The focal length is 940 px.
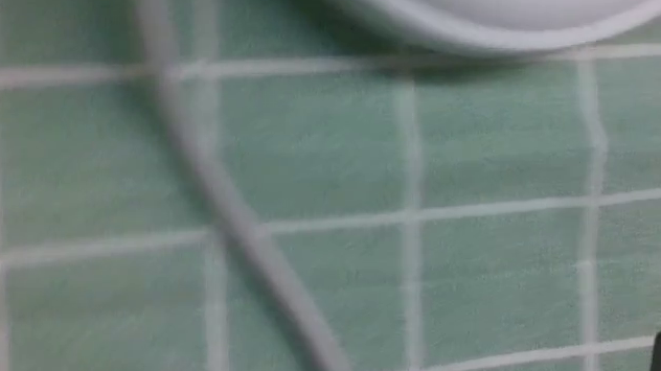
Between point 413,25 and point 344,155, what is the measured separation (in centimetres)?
4.2

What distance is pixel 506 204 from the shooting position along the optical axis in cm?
24.0

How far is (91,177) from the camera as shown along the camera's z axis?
0.725 feet

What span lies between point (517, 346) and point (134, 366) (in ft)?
0.316

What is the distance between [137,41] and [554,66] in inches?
4.08

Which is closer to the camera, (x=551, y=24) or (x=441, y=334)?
(x=551, y=24)

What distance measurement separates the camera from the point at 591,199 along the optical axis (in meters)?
0.245

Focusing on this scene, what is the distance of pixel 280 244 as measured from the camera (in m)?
0.230

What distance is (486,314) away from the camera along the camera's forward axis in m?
0.242

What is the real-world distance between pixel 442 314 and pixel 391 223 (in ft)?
0.090

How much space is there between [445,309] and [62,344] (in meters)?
0.093

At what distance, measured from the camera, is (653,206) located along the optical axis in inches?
9.79

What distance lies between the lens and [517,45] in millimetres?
212

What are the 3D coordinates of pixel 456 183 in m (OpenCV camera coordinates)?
(0.032, -0.001, 0.237)

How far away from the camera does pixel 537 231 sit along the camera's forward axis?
0.797 ft

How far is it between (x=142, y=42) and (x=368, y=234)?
0.234 ft

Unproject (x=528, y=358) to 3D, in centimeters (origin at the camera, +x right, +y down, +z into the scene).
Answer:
(5.2, 4.5, 24.6)

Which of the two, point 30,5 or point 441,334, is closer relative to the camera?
point 30,5

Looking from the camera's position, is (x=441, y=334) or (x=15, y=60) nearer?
(x=15, y=60)

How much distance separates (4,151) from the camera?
21.7 centimetres

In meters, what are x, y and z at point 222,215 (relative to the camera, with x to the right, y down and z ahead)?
(-0.026, 0.007, 0.227)
